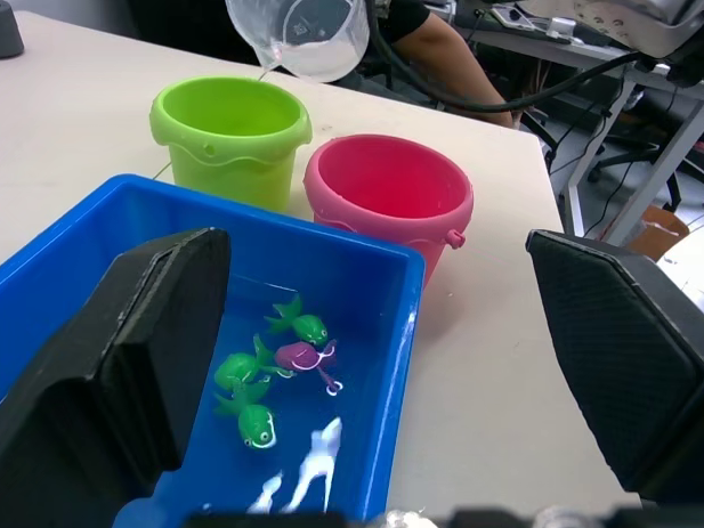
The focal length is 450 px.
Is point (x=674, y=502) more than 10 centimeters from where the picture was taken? no
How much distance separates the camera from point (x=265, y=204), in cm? 34.0
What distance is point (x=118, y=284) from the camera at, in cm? 6.5
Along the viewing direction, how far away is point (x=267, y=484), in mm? 208
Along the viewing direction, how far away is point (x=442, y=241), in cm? 27.1
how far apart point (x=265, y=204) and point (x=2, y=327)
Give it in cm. 18.2
